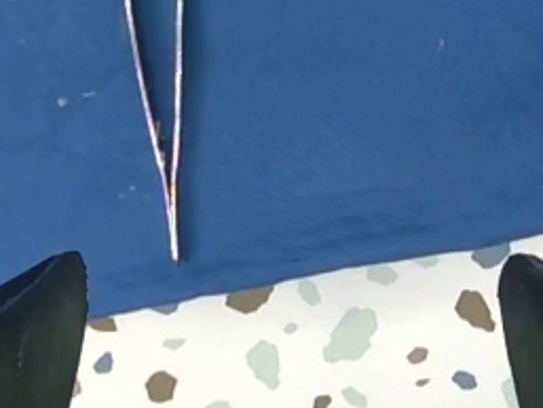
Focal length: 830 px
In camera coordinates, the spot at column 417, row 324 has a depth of 306 mm.
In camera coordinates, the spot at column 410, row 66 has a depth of 253 mm.
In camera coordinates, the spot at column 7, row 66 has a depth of 275 mm.
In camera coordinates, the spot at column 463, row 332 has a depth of 304 mm.
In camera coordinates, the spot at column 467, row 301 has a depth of 298 mm.
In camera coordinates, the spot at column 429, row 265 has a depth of 294 mm.
